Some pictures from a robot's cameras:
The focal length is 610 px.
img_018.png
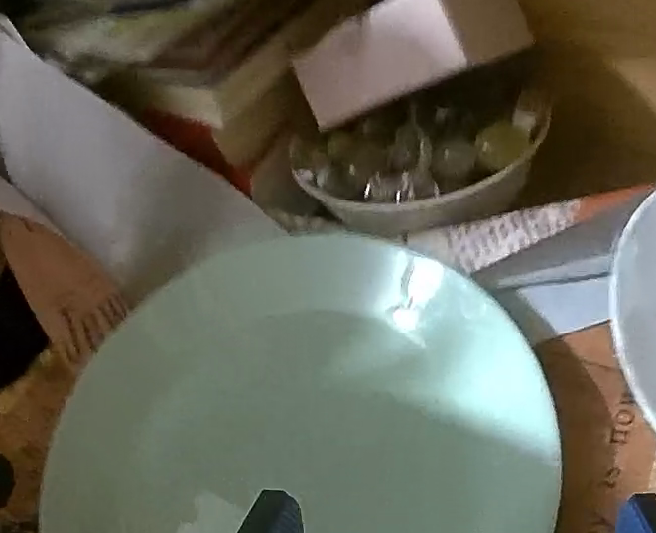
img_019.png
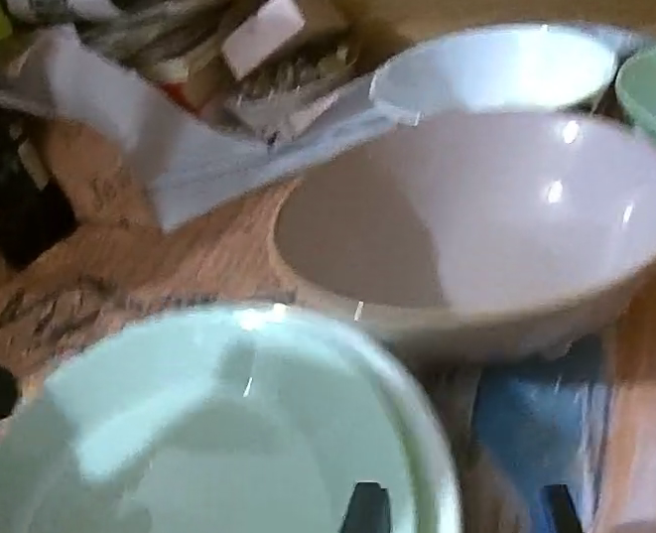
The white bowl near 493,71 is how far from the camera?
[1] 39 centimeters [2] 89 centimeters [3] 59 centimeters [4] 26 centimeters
1
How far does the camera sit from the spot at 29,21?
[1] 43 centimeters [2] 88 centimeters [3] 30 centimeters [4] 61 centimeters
1
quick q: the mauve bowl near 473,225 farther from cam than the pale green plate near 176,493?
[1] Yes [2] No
1
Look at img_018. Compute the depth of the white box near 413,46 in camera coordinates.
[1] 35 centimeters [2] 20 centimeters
2
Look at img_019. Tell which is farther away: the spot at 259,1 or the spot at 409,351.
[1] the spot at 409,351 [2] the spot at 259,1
2
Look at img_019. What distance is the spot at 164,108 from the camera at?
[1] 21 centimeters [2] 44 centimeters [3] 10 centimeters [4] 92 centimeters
2
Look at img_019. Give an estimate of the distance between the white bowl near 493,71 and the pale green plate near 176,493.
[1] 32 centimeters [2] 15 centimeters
1
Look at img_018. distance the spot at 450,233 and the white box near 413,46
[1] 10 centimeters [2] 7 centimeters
2
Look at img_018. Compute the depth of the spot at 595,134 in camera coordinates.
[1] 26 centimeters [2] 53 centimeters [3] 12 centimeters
1
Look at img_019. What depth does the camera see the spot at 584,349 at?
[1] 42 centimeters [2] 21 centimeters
2
